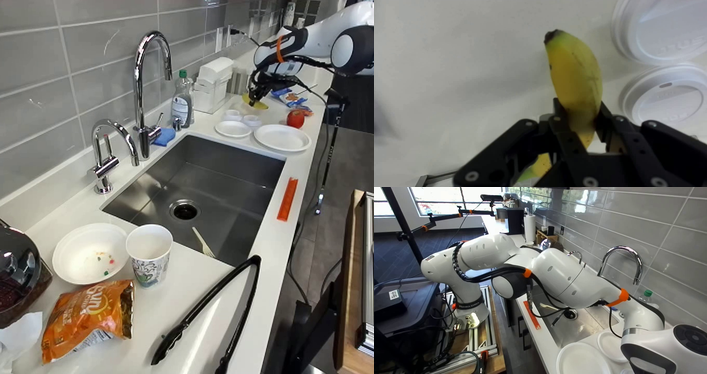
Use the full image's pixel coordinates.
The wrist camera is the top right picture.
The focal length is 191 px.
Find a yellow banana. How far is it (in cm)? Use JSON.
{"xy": [574, 72], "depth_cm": 12.6}
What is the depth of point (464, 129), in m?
0.268
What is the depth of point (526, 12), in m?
0.160
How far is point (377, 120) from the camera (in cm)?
26.4
